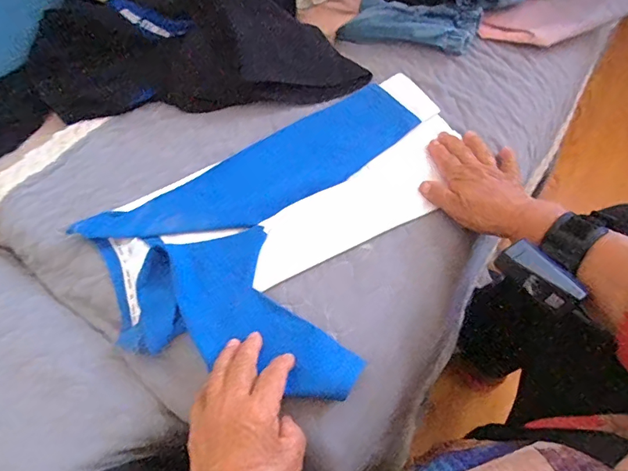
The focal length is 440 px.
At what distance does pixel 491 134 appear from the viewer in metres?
0.548

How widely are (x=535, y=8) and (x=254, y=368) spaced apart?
2.097 feet

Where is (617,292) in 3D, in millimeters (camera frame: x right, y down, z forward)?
(235, 44, 341)

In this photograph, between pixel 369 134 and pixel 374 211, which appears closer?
pixel 374 211

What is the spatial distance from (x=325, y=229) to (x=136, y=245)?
20.6cm

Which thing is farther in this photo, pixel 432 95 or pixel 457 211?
pixel 432 95

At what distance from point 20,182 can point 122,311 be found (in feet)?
0.756

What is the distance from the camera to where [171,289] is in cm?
43.3

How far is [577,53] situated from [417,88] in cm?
27.4

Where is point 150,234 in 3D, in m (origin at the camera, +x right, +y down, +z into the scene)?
(-0.181, -0.001, 0.485)

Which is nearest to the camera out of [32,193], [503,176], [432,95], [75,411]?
[75,411]

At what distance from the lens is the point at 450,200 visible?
1.501ft

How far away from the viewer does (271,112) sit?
58.5 cm

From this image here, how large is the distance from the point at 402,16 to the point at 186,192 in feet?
1.289

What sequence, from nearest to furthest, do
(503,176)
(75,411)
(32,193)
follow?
1. (75,411)
2. (503,176)
3. (32,193)

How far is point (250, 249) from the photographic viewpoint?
0.456 metres

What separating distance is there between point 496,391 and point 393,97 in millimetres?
481

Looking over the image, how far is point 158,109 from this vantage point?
59.2cm

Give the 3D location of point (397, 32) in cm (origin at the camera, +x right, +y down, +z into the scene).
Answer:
(11.9, -29.0, 62.6)

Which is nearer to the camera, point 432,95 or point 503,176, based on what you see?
point 503,176

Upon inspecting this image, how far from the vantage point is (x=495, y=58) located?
0.608 meters

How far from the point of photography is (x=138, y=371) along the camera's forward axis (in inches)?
16.89

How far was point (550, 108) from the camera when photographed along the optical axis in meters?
0.599
